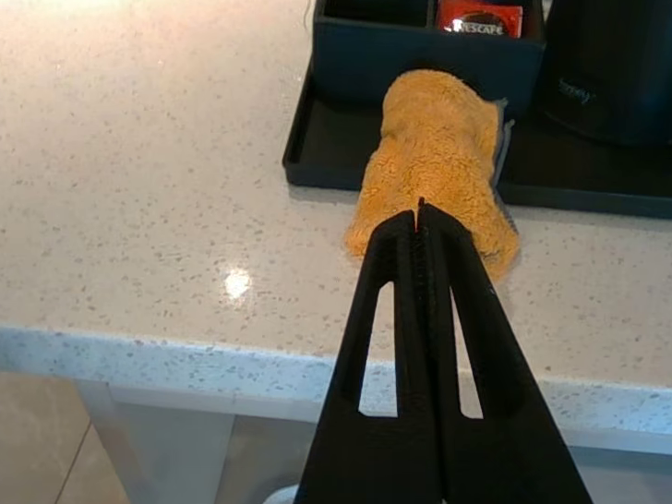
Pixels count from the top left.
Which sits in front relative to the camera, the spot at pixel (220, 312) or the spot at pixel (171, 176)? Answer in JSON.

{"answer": "spot at pixel (220, 312)"}

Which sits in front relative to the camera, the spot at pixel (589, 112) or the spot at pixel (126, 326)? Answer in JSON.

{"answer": "spot at pixel (126, 326)"}

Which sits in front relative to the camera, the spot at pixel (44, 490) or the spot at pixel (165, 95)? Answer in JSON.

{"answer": "spot at pixel (165, 95)"}

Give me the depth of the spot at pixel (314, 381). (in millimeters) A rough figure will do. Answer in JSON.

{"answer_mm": 293}

